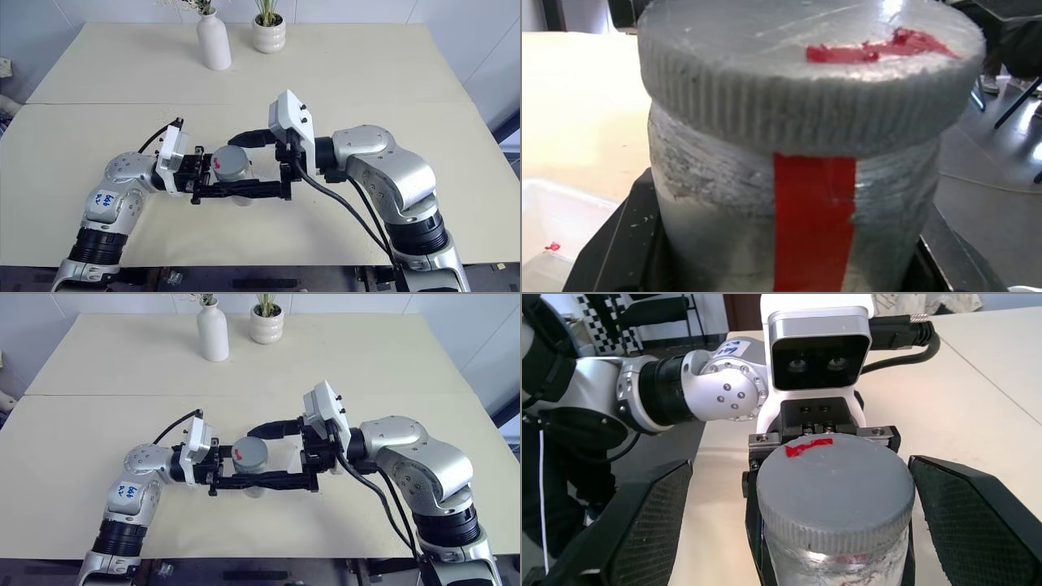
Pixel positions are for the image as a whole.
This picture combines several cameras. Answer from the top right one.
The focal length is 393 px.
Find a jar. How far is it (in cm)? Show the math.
Pixel: (765, 255)
Endpoints: (653, 178), (937, 178)
Size in the image = 937 − 653 = 284 px
Real size ≈ 4.4 cm
Distance = focal length × real size / size in the image = 393 × 4.4 / 284 = 6.1 cm
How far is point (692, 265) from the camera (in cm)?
6.3
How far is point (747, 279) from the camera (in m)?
0.058
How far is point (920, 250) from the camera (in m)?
0.063
